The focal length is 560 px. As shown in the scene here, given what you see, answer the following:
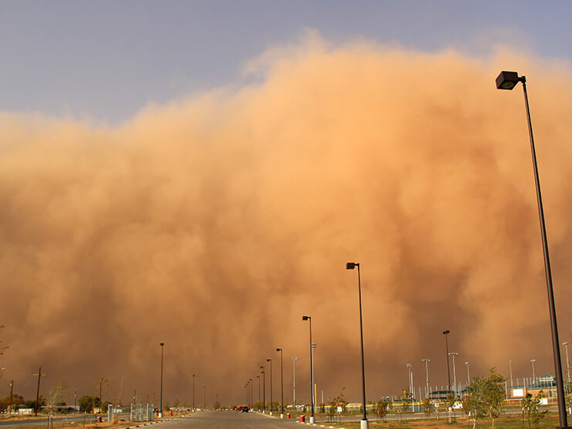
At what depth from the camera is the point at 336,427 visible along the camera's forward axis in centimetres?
3872

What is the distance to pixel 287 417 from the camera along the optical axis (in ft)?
231

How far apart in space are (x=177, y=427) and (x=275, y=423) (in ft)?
39.0

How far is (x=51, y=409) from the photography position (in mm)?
33328

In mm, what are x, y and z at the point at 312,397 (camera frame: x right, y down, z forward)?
(2587, 17539, 53224)

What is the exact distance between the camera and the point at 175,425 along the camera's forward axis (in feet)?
150

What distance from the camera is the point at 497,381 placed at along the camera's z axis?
2670cm

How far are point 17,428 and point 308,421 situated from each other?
2523cm

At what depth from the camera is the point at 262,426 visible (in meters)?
43.2

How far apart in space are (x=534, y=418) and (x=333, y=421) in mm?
25301

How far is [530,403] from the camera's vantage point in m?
28.8

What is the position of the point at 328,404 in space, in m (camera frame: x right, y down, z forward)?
(4.84, 21.73, 63.51)

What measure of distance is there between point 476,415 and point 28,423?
149 ft

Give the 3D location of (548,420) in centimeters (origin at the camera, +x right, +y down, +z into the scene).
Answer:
(1674, 1313, 3528)

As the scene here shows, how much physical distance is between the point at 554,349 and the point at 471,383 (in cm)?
1338

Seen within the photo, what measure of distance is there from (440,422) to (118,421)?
96.3ft

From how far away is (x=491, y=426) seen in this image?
31.9 meters

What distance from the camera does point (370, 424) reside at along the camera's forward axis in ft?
130
